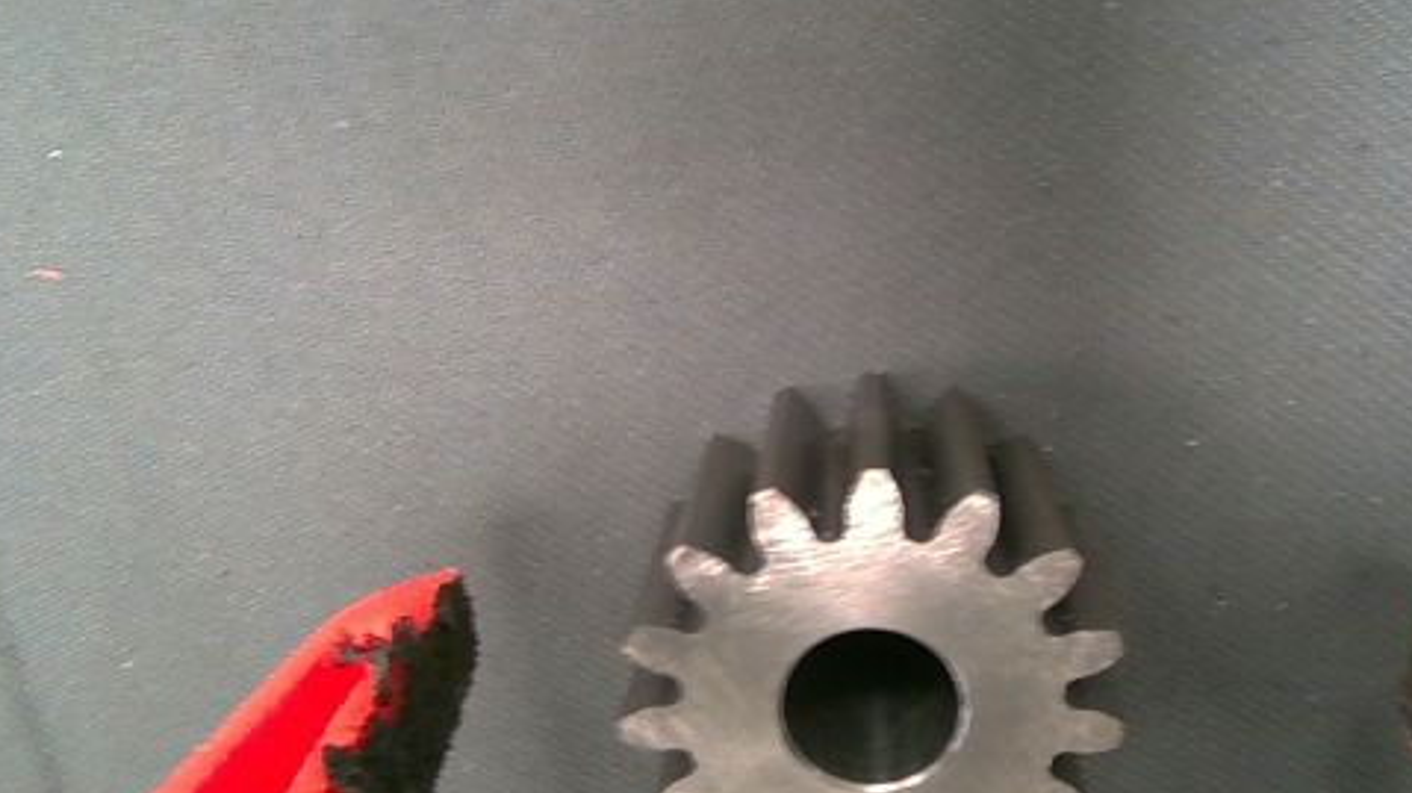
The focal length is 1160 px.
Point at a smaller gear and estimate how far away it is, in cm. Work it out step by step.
Location: (871, 673)
Edges: (664, 560), (1113, 747)
Size in the image = sqrt((1113 - 664)^2 + (747 - 560)^2) = 486 px
Physical size ≈ 4.1 cm
Depth = focal length * physical size / size in the image = 1160 * 4.1 / 486 = 9.8 cm
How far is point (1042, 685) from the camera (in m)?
0.094
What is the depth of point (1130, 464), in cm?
11.5
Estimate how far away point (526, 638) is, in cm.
12.2
